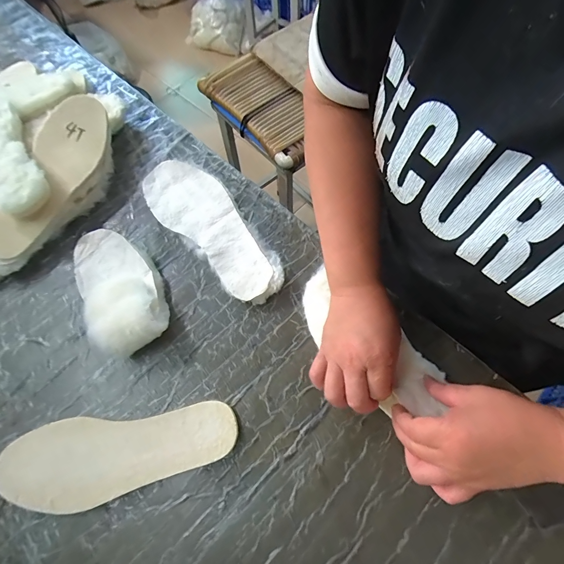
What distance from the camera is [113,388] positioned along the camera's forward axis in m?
0.395

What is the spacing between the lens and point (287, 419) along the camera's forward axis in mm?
371

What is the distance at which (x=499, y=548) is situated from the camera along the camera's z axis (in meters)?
0.313

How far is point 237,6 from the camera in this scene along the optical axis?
1.740 meters

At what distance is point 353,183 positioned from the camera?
0.321m

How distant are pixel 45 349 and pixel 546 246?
50.8 centimetres

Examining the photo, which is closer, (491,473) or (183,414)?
(491,473)

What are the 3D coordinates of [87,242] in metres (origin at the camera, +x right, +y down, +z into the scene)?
(-0.267, -0.054, 0.454)

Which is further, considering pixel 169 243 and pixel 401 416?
pixel 169 243

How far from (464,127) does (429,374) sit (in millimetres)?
254

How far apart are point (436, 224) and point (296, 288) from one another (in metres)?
0.221

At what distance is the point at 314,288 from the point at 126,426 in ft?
0.872

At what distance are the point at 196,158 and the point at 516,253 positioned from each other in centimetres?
45.7

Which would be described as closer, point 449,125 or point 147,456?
point 449,125

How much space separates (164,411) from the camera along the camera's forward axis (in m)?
0.381

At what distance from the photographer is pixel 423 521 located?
1.067ft

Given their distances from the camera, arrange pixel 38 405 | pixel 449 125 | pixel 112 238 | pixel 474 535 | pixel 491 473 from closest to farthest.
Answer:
pixel 449 125 < pixel 491 473 < pixel 474 535 < pixel 38 405 < pixel 112 238

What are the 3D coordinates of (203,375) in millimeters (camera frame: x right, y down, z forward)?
(-94, 112, 395)

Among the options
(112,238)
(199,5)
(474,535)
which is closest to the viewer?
(474,535)

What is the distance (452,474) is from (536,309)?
0.169 meters

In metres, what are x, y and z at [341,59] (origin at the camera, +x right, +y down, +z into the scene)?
(0.048, -0.178, 0.266)

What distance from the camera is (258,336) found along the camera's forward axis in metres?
0.409

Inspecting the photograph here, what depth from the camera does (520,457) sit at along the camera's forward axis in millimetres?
259
